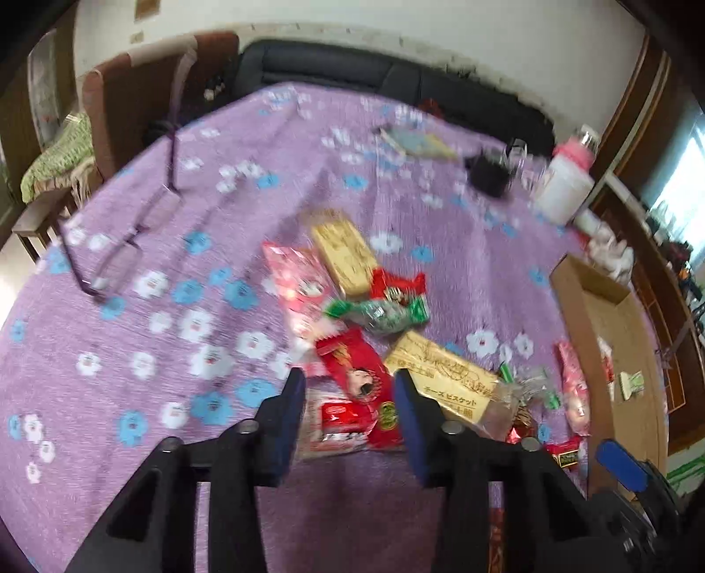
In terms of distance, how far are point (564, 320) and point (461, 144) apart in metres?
0.367

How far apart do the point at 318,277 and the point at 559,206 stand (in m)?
0.415

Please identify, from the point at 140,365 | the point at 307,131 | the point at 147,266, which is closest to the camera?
the point at 140,365

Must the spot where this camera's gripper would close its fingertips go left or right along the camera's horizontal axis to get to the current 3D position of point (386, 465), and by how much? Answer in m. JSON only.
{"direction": "right", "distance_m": 0.021}

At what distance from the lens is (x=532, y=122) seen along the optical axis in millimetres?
945

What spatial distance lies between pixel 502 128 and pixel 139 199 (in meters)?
1.527

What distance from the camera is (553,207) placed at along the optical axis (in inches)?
12.86

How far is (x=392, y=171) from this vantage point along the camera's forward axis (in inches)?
11.54

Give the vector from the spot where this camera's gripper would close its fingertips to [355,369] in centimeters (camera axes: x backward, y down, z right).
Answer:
(0.3, -0.3, 0.4)

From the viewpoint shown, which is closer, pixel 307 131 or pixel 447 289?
pixel 447 289

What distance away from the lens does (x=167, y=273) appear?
0.160 meters

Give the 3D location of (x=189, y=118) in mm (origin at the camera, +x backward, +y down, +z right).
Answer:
(-818, -807, -690)

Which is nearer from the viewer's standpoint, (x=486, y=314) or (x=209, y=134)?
(x=486, y=314)

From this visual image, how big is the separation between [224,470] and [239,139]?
343mm

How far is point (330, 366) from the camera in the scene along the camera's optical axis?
13.3 cm

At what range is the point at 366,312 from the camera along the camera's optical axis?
15.6 cm

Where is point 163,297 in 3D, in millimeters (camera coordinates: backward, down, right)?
(-150, -4, -123)

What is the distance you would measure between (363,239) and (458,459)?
0.173m

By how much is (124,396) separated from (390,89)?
141.2 centimetres

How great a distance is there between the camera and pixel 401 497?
4.64 inches

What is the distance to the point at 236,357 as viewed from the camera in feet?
0.471

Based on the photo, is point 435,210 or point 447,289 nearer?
point 447,289

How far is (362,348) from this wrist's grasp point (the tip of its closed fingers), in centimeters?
1.6

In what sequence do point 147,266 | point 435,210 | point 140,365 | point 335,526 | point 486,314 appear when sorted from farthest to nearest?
point 435,210 > point 486,314 > point 147,266 > point 140,365 > point 335,526

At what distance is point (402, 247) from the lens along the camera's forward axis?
0.714 ft

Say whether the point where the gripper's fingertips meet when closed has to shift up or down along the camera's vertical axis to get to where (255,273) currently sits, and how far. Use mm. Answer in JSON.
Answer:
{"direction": "up", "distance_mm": 56}

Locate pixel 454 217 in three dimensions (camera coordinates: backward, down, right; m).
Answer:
(-0.258, -0.091, 0.112)
